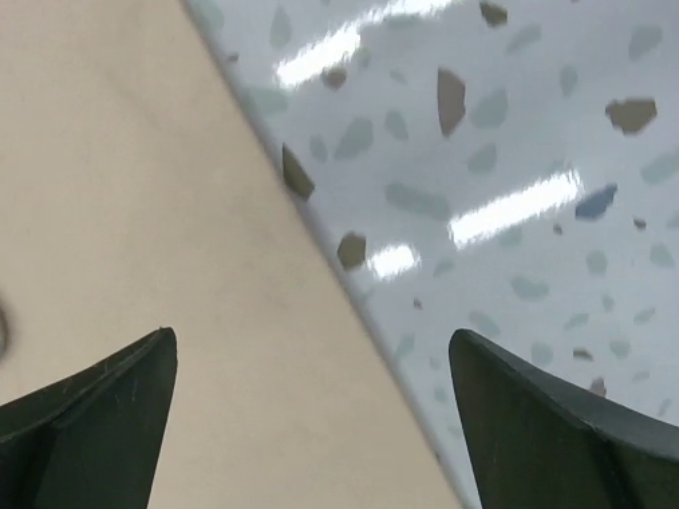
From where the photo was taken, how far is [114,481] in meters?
0.100

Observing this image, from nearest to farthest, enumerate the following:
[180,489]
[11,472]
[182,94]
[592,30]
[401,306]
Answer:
[11,472], [592,30], [182,94], [401,306], [180,489]

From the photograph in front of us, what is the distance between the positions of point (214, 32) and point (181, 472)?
247 mm

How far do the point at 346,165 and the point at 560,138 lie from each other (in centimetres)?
9.2

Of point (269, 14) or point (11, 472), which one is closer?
point (11, 472)

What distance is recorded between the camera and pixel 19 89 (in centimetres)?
24.0

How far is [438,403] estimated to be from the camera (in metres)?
0.279

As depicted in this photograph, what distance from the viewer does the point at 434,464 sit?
0.962ft

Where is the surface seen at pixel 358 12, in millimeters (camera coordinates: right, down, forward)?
(7, -98, 219)

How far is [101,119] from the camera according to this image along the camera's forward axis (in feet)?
0.795

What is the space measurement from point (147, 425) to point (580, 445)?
0.091 metres

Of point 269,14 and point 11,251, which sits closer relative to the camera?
point 269,14

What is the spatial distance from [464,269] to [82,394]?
0.193 metres

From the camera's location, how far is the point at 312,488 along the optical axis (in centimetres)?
30.7

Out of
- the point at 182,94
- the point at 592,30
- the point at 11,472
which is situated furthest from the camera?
the point at 182,94

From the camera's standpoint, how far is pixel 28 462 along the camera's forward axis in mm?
70

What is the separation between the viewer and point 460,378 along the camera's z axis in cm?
14.0

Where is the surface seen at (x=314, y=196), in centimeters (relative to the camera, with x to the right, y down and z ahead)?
(-1.2, -2.7, 24.7)

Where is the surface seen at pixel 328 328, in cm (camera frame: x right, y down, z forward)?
(-0.6, 3.8, 27.0)

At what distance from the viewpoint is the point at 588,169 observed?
232mm

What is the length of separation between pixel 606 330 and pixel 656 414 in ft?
0.190

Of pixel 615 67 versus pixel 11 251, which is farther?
pixel 11 251
